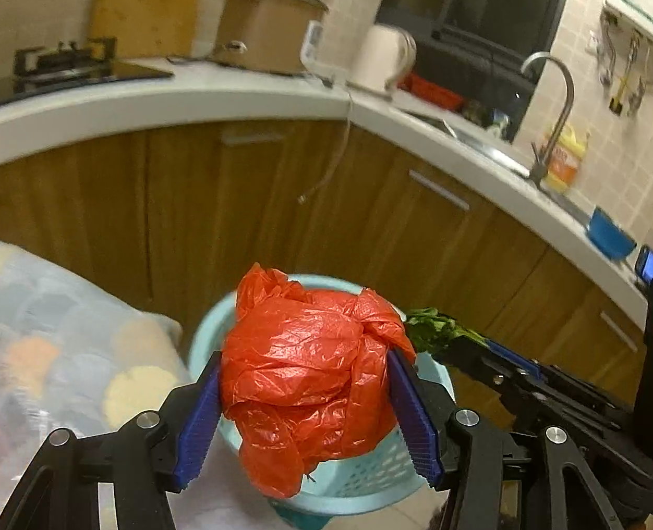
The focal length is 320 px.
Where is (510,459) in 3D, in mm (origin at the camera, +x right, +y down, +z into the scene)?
(48, 49, 61)

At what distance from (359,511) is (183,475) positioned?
0.20 m

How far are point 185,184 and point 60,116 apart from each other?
24.5cm

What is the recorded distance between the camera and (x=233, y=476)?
0.501 ft

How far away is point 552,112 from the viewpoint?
78.3 cm

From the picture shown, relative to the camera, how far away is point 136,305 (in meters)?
0.52

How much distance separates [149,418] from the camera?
0.07 metres

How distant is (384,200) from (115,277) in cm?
55.7

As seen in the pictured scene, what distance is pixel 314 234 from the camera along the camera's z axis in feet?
2.78

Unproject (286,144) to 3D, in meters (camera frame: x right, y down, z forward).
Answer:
(-0.077, -0.238, 0.597)

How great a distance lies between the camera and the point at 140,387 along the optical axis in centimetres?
16.9

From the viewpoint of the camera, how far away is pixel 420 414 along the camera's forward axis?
0.08 m

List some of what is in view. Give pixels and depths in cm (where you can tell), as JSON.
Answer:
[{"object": "crumpled red plastic bag", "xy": [310, 380], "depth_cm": 10.0}, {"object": "patterned cloth", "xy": [49, 349], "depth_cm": 15.4}, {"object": "light blue perforated bin", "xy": [362, 484]}]

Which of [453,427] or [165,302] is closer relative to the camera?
[453,427]

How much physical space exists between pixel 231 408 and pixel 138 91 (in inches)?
15.06

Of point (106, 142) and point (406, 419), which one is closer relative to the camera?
point (406, 419)

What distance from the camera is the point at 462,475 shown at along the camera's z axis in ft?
0.18

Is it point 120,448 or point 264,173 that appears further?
point 264,173
